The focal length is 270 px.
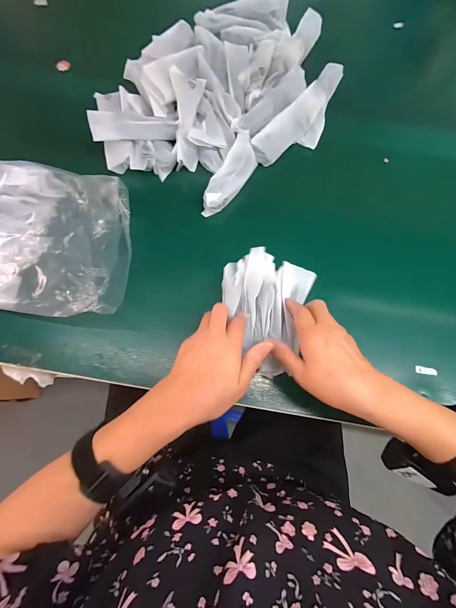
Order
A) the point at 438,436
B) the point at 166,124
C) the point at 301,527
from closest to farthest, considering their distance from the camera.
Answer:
the point at 301,527 < the point at 438,436 < the point at 166,124

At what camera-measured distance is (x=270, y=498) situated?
0.853ft

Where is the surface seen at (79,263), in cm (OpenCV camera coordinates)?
(-16.3, -4.5, 30.0)

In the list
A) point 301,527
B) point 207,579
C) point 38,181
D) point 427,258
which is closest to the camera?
point 207,579

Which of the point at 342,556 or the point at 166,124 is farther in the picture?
the point at 166,124

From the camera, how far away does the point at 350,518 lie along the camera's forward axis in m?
0.233

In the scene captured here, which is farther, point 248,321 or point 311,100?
point 311,100

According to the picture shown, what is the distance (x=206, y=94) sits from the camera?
454 millimetres

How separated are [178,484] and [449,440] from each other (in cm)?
29.7

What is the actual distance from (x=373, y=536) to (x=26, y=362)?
1.400 feet

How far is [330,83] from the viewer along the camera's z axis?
18.12 inches

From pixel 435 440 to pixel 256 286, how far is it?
0.786ft

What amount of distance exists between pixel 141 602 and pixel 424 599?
7.38 inches

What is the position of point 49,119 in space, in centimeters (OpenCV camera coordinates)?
(-61.3, -63.4, 93.7)

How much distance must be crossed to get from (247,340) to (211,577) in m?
0.218

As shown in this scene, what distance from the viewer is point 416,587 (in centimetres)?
18.9

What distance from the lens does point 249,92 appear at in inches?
17.48

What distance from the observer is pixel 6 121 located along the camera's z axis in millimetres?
853

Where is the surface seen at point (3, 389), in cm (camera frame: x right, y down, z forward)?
(-71.6, 27.3, 87.0)

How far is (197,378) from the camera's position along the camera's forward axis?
27.2 centimetres

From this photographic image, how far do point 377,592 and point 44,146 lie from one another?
1335mm

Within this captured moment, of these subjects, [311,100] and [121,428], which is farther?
[311,100]

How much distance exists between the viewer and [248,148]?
1.400ft
